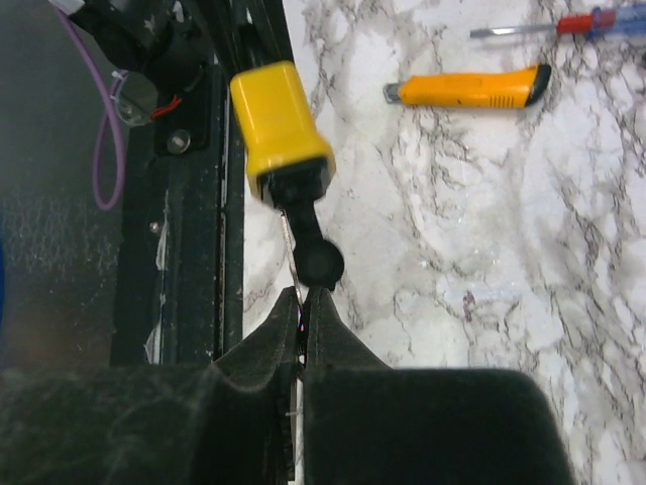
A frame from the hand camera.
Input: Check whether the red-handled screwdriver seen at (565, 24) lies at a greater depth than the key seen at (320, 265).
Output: Yep.
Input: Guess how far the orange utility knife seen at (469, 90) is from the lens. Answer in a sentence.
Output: The depth at the orange utility knife seen at (469, 90) is 347 millimetres.
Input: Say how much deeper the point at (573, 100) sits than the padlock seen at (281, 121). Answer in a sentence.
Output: The depth offset of the point at (573, 100) relative to the padlock seen at (281, 121) is 218 millimetres.
